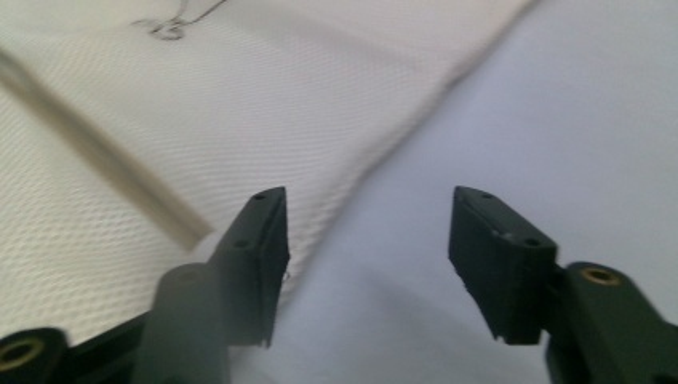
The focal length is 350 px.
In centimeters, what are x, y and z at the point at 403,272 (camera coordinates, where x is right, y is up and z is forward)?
(3.0, -3.6, 15.6)

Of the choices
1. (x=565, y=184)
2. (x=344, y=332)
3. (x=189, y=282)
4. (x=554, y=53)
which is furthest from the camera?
(x=554, y=53)

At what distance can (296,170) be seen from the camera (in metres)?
0.181

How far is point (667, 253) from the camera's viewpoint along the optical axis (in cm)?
15.9

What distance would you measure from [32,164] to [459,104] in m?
0.239

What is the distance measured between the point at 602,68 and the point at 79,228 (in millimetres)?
324

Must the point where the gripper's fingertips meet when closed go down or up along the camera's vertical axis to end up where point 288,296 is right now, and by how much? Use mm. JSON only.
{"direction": "down", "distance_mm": 36}

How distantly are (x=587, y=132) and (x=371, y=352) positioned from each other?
0.179 m

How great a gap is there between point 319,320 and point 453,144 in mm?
123

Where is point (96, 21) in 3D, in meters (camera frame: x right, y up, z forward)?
(-0.186, 0.132, 0.266)

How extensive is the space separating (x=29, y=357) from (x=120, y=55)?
24.6 cm

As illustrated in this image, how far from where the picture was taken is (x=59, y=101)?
0.209 m

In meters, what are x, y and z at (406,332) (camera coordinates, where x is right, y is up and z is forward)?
(0.028, -0.056, 0.140)

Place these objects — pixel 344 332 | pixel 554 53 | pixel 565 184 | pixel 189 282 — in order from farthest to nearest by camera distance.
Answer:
pixel 554 53 → pixel 565 184 → pixel 344 332 → pixel 189 282

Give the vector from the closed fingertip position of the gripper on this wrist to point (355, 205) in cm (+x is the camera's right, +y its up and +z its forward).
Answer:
(0.0, 0.2, 6.2)

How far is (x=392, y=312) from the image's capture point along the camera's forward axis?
0.145 metres

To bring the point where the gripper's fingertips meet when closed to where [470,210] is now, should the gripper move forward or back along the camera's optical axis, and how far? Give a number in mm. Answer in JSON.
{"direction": "back", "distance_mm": 23}

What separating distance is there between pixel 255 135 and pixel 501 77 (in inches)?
6.56

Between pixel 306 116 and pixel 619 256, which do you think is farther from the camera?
pixel 306 116

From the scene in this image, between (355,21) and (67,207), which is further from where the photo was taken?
(355,21)

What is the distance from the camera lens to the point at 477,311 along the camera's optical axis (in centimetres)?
14.5

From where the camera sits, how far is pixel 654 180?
0.183 m

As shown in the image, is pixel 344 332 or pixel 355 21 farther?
pixel 355 21

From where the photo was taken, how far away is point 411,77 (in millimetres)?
224

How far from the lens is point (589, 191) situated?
0.179 m

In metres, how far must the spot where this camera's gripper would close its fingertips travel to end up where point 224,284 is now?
0.053

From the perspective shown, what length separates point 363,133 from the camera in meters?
0.196
